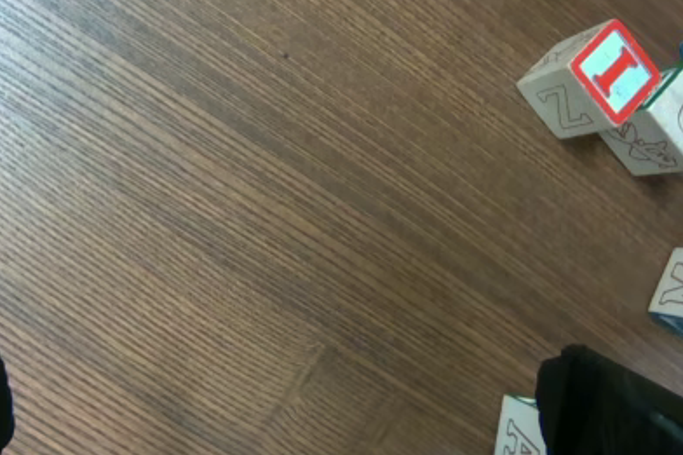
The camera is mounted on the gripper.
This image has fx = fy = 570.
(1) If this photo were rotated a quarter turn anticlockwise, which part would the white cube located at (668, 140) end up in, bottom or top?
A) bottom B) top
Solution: B)
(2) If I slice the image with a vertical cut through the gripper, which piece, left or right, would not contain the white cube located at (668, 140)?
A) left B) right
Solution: A)
